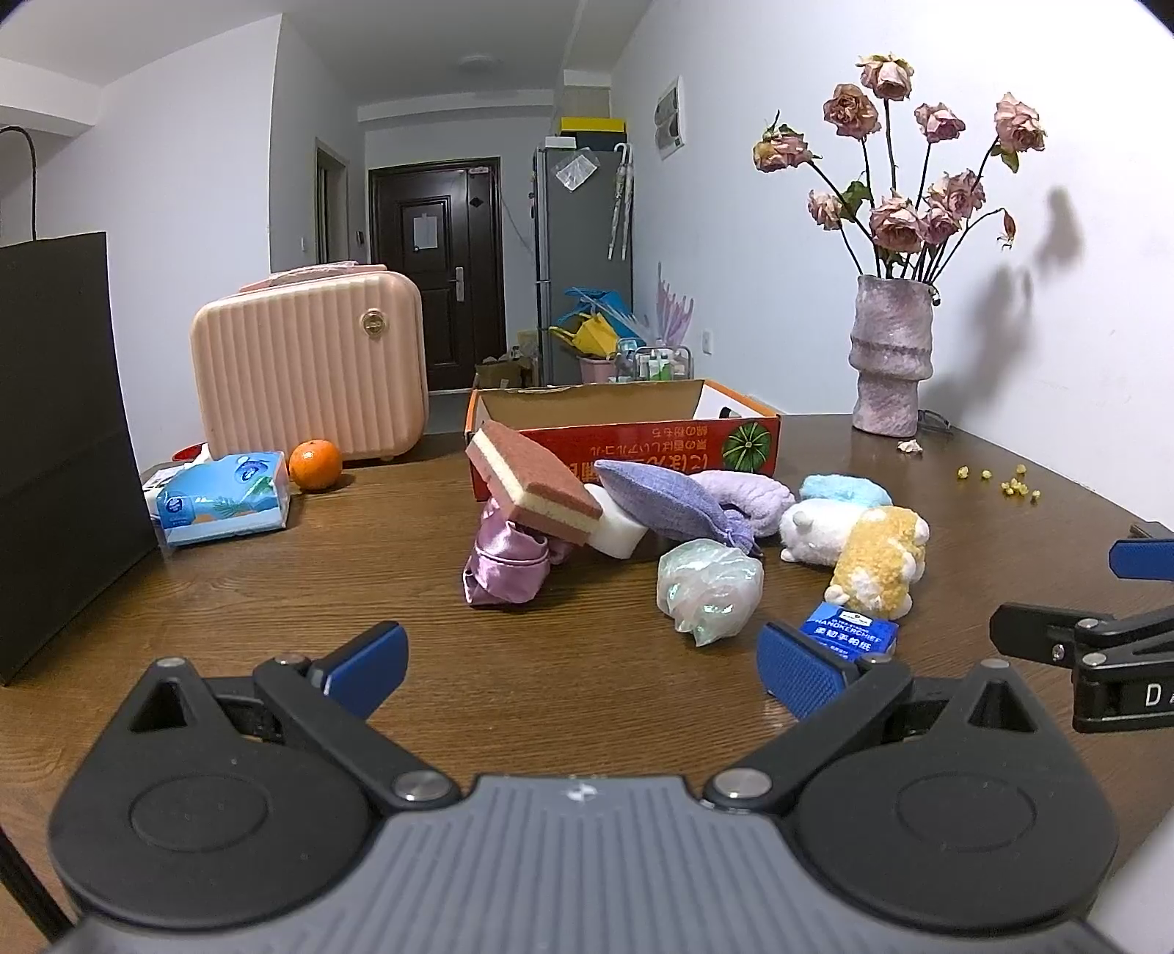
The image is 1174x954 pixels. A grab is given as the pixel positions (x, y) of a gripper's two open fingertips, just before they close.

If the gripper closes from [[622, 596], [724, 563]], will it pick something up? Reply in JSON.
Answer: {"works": true}

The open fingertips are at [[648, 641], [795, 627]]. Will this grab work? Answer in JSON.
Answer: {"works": false, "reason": "misses"}

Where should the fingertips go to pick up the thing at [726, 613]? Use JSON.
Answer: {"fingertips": [[648, 567], [762, 619]]}

